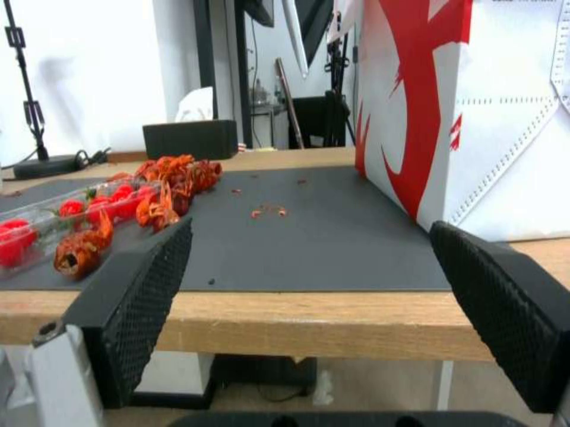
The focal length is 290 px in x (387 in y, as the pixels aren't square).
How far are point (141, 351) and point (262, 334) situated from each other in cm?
11.8

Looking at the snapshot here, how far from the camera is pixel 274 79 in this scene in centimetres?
278.3

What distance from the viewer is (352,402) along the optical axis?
42.61 inches

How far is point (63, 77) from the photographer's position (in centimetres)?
86.7

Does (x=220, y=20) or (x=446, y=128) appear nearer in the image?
(x=446, y=128)

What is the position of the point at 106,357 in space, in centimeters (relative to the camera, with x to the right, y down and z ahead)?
(-4.5, 2.7, 7.2)

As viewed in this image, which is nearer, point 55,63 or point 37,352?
point 37,352

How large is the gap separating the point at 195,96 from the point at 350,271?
2.265 feet

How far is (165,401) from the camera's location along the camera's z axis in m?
1.131

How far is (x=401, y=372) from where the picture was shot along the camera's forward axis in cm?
118.6

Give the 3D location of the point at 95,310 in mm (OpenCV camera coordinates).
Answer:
(-49, 19, 74)

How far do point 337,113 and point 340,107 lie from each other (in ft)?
0.155

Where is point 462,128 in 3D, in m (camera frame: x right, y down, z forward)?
(0.149, -0.053, 0.241)

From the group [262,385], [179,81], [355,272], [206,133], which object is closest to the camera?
[355,272]

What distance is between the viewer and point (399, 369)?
3.928ft

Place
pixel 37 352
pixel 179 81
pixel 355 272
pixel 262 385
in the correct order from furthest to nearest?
pixel 262 385
pixel 179 81
pixel 355 272
pixel 37 352

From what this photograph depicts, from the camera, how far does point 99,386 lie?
0.246ft

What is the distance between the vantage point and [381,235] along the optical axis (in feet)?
0.966

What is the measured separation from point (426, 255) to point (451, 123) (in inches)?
3.45

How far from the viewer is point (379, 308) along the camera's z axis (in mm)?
199

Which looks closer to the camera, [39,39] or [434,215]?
[434,215]

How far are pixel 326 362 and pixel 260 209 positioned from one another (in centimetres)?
101.1
